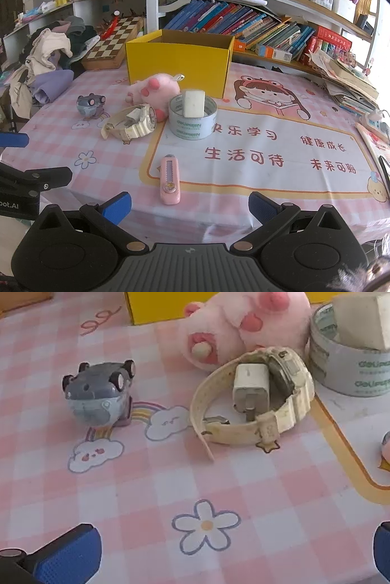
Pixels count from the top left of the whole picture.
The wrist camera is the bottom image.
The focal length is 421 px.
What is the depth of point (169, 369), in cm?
36.1
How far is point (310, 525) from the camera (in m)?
0.244
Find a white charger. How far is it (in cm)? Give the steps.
Location: (251, 382)
Edges: (233, 391), (269, 391)
Size in pixels = 269 - 233 = 36 px
Real size ≈ 2.6 cm
Depth = focal length × real size / size in pixels = 421 × 2.6 / 36 = 30.4 cm
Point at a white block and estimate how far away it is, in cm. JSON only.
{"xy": [373, 318], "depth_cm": 28.3}
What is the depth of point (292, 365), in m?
0.282
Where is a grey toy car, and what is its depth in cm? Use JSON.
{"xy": [100, 391], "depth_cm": 27.2}
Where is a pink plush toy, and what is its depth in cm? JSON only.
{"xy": [246, 316], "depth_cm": 30.7}
